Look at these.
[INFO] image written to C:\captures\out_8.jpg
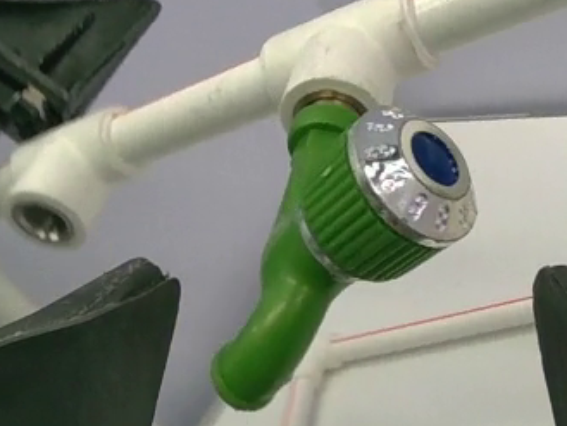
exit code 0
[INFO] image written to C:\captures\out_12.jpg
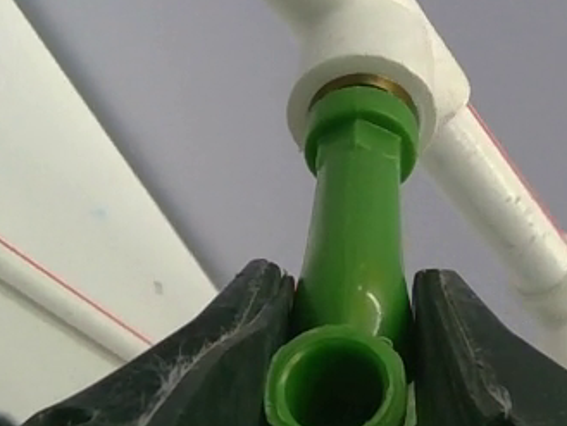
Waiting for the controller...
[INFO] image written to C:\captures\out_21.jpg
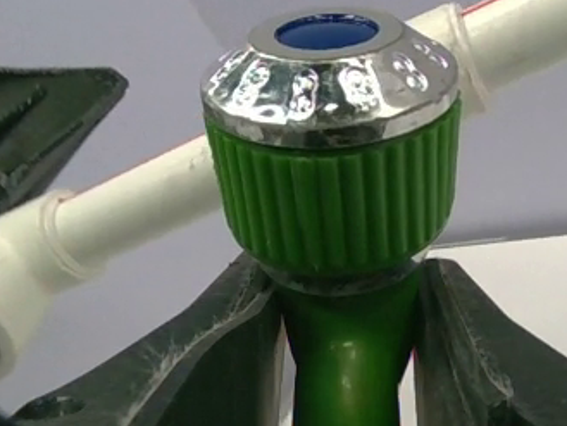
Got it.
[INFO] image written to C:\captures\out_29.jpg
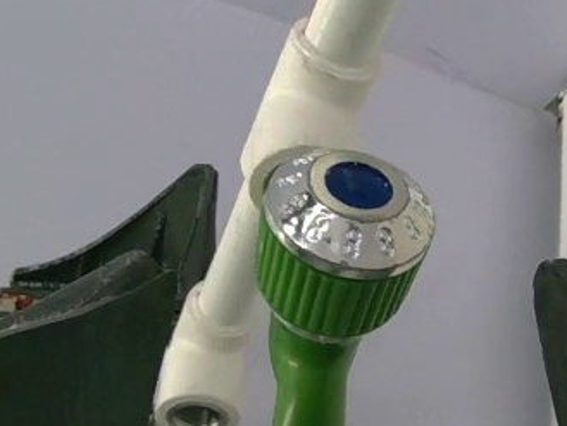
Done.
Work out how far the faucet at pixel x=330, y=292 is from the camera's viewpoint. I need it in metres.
about 0.155 meters
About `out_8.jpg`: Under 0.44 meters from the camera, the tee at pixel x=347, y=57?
yes
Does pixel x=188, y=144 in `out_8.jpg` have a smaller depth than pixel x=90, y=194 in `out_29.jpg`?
yes
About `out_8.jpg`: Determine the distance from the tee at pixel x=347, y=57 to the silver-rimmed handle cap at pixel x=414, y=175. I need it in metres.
about 0.091 meters
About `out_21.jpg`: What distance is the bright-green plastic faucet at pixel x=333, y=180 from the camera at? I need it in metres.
about 0.099 meters
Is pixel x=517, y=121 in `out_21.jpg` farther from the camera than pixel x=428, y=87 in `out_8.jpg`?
no
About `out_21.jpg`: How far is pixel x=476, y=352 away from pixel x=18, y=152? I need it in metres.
about 0.261 meters
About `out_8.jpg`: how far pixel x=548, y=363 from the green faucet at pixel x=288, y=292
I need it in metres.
about 0.079 meters
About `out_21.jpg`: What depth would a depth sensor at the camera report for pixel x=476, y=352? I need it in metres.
about 0.095 meters
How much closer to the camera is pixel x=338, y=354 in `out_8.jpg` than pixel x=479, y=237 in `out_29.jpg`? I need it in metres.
0.133 meters
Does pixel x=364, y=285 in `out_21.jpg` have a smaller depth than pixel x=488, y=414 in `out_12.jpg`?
no
